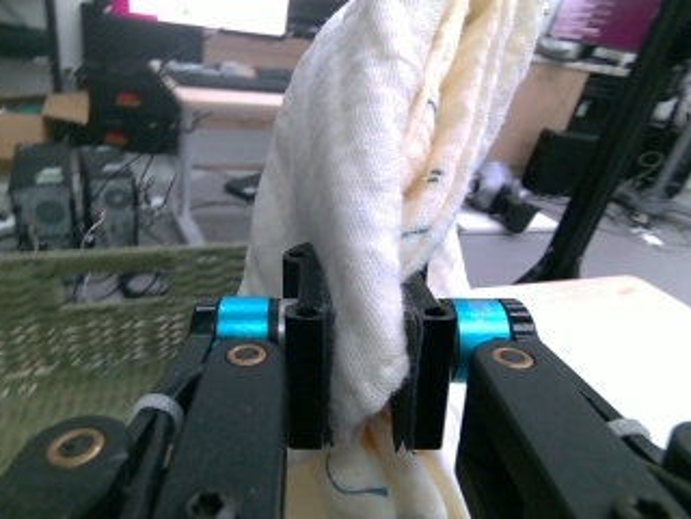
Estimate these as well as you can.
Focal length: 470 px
Between the spot at pixel (24, 433) and the spot at pixel (143, 132), the object deeper in the scene is the spot at pixel (143, 132).
The range from the camera to the basket at (9, 325) is 33.1 cm.
Between the spot at pixel (368, 392) and the spot at pixel (229, 472), the object deeper in the scene is the spot at pixel (368, 392).
The spot at pixel (63, 208) sits 136.1 cm from the camera.
The photo places the spot at pixel (597, 303) at a depth of 68.3 cm.
The camera sees the spot at pixel (409, 368) at a depth of 8.6 cm.
